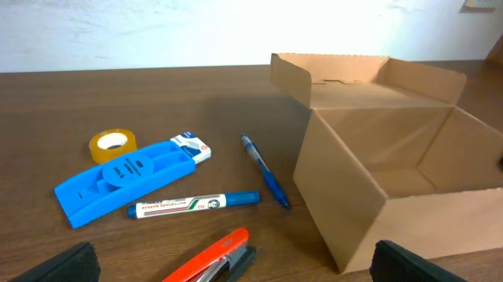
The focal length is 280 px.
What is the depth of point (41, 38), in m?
0.500
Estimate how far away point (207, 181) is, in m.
0.343
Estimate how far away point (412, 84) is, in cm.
39.1
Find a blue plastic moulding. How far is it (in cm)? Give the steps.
Location: (110, 185)
Endpoints: (62, 208), (201, 141)
Span in the image = sqrt((201 - 62)^2 + (208 - 141)^2) = 154 px
Physical span ≈ 17.3 cm
Depth = focal length * physical span / span in the image = 280 * 17.3 / 154 = 31.5 cm
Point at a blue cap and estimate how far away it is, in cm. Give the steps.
Location: (242, 198)
Endpoints: (226, 200), (259, 196)
Span in the image = sqrt((259 - 226)^2 + (200 - 196)^2) = 33 px
Physical span ≈ 3.7 cm
Depth = focal length * physical span / span in the image = 280 * 3.7 / 33 = 31.4 cm
